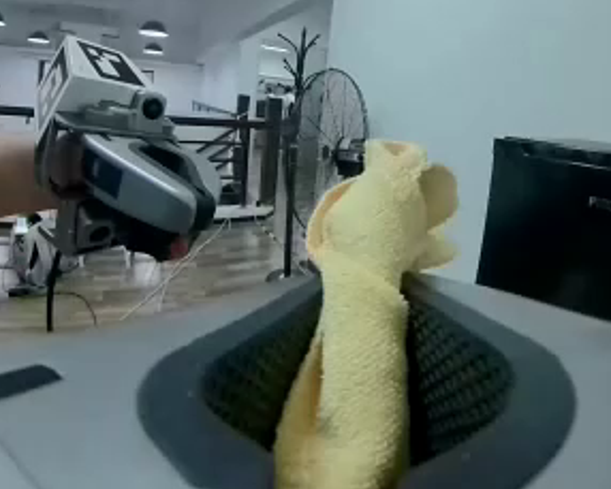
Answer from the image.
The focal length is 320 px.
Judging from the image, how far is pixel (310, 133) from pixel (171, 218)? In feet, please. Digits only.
7.6
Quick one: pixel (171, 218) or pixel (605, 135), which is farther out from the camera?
pixel (605, 135)
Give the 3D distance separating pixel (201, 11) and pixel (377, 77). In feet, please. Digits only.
15.7
